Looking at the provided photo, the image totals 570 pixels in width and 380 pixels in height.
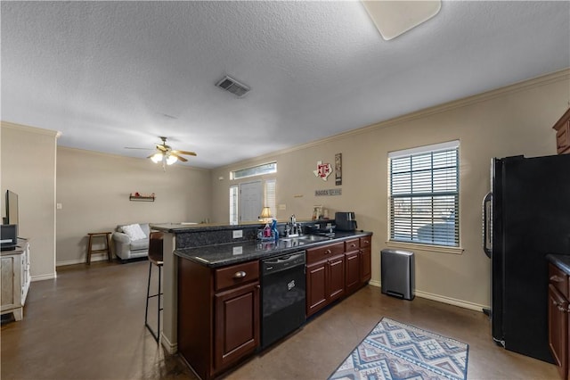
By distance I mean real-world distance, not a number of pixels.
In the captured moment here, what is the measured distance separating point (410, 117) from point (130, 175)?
6.77 metres

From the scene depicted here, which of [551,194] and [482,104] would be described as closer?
[551,194]

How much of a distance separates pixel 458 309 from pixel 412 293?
1.67 feet

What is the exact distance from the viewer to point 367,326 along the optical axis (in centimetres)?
246

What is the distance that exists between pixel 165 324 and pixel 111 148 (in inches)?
191

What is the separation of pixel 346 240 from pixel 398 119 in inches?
80.2

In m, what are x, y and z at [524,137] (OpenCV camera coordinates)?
(2.70, -0.59, 2.54)

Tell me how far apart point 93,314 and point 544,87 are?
5792mm

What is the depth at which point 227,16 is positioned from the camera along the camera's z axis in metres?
1.64

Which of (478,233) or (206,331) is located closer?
(206,331)

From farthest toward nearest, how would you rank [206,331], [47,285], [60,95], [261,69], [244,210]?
[244,210], [47,285], [60,95], [261,69], [206,331]

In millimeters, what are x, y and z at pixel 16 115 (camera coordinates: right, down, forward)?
(-4012, -1111, 3359)

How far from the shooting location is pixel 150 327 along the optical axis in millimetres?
2441

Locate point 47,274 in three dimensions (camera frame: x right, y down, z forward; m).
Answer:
(-4.21, 1.49, 3.98)

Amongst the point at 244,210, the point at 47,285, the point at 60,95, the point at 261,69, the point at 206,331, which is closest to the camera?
the point at 206,331

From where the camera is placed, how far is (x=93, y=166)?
562 cm

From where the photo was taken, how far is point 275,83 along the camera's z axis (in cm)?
254

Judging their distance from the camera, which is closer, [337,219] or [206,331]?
[206,331]

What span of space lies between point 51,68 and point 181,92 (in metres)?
1.16

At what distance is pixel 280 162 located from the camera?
5500mm

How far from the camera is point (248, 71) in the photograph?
2311 mm

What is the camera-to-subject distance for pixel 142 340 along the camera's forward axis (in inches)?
87.1

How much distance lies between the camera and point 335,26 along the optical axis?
1.73m
